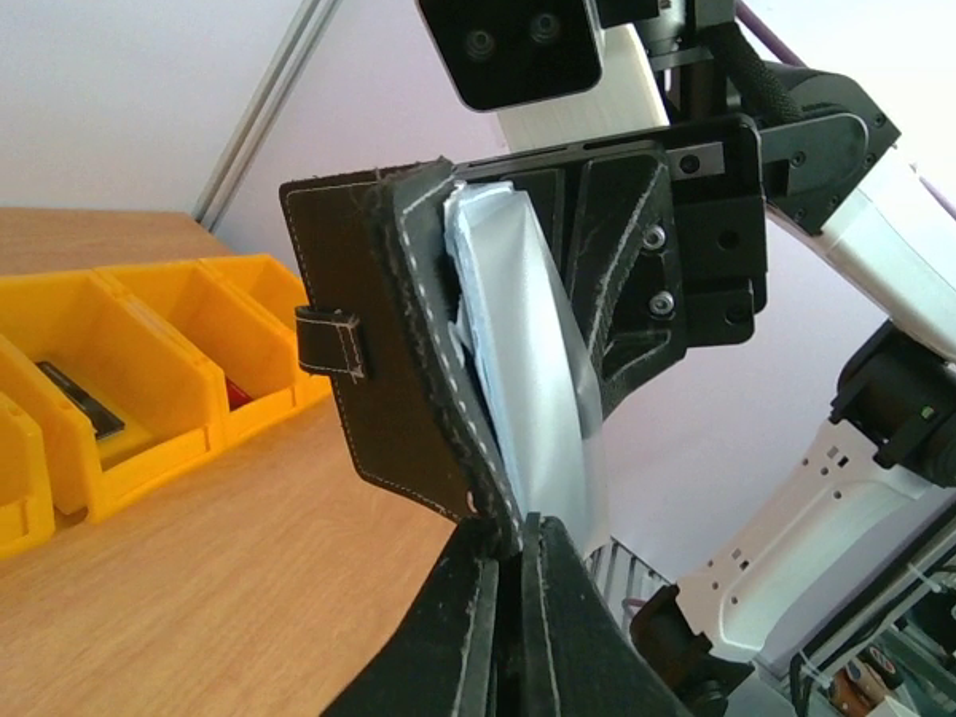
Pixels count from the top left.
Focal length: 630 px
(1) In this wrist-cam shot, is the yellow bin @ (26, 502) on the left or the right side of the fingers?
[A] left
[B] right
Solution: [A]
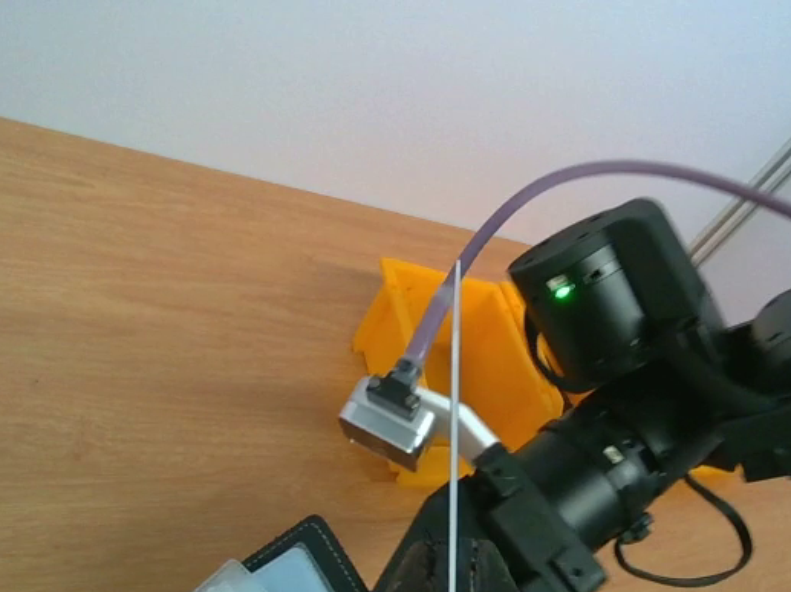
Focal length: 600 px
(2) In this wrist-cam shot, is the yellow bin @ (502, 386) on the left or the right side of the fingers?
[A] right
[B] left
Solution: [A]
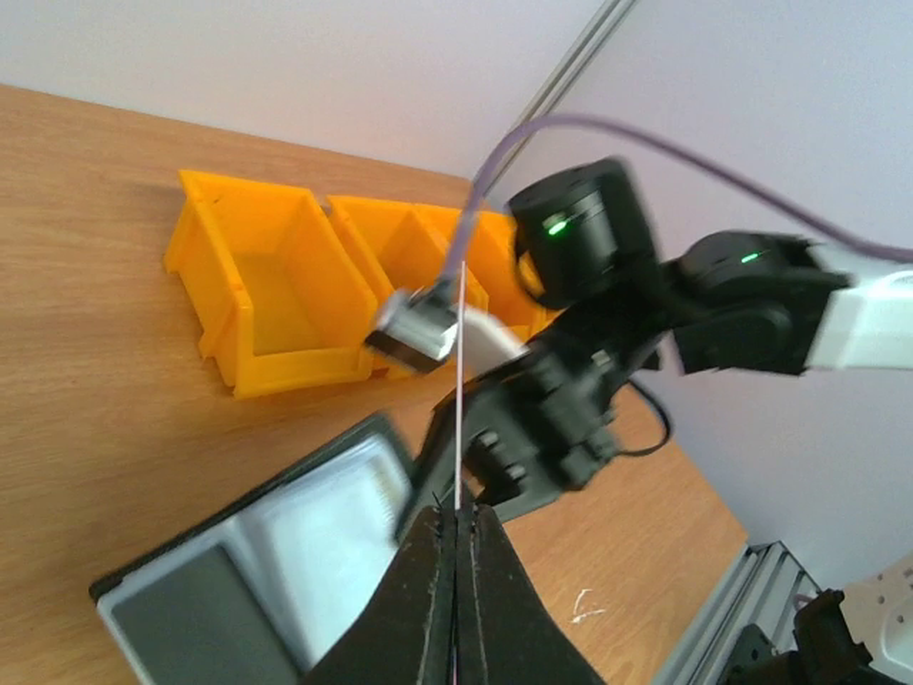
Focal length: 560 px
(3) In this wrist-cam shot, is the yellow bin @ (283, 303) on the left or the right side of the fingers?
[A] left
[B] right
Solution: [A]
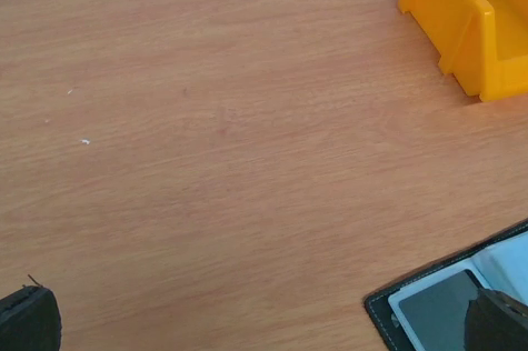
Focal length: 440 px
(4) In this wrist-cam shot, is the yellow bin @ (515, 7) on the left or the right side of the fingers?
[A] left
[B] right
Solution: [B]
